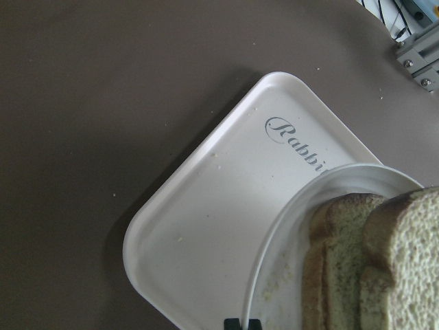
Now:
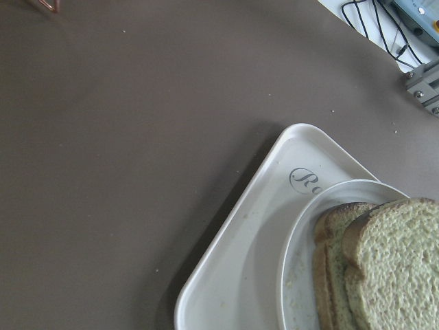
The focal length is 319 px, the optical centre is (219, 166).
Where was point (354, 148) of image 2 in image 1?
[336, 108]
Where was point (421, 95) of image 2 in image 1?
[410, 64]
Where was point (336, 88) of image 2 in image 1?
[323, 47]
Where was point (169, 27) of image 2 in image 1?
out of view
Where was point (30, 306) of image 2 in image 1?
out of view
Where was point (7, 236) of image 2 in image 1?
out of view
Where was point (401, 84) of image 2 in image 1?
[392, 53]
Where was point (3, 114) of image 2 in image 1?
out of view
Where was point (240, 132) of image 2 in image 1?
[217, 74]
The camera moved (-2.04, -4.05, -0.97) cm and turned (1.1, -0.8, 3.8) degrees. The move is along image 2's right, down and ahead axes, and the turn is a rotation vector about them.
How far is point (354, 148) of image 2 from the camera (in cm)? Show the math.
Match in image 1: (336, 108)
Lens distortion: small
Corrected for the turn = (336, 108) rotated by (-1.1, 0.8, -3.8) degrees = (337, 106)
Shift in y = 106 - 148 = -42 px
Pixels from centre = 106 - 166 = -60 px
Depth = (focal length · move down - pixels from centre · move ahead) / shift = (319 · (-4.05) - (-60) · (-0.97)) / (-42) = (-1291.95 - 58.2) / (-42) = -1350.15 / (-42) = 32.1 cm
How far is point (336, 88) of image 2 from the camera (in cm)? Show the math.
Match in image 1: (323, 47)
Lens distortion: small
Corrected for the turn = (323, 47) rotated by (-1.1, 0.8, -3.8) degrees = (319, 47)
Shift in y = 47 - 88 = -41 px
Pixels from centre = 47 - 166 = -119 px
Depth = (focal length · move down - pixels from centre · move ahead) / shift = (319 · (-4.05) - (-119) · (-0.97)) / (-41) = (-1291.95 - 115.43) / (-41) = -1407.38 / (-41) = 34.3 cm
